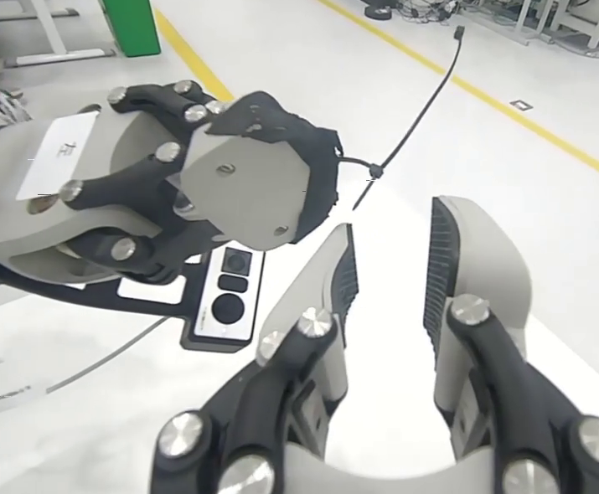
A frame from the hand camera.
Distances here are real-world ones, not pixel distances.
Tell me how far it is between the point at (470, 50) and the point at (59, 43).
Close to 2.67 meters.
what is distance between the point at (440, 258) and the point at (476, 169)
~1.84 meters
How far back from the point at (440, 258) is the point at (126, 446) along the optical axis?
By about 0.26 meters.
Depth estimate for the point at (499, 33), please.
About 2.97 meters from the camera.
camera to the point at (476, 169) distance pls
I'd estimate 1.69 meters.
